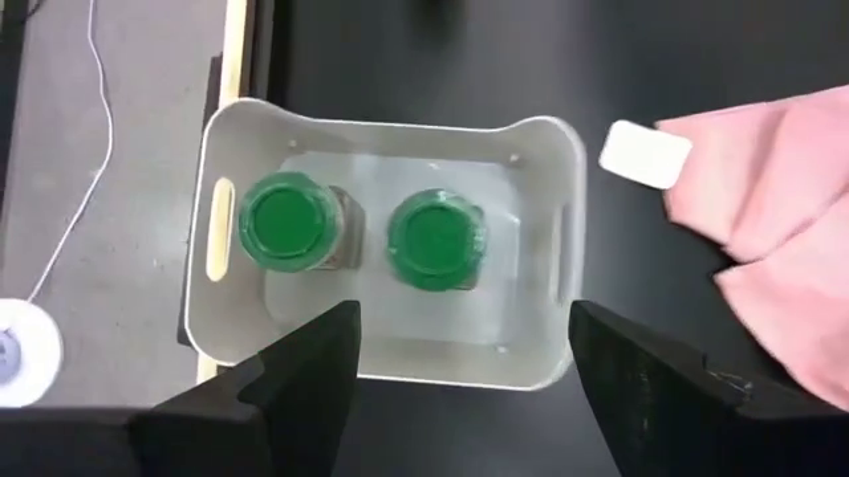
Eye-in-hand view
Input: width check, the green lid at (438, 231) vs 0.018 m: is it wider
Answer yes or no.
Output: yes
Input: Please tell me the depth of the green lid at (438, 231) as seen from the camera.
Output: 0.184 m.
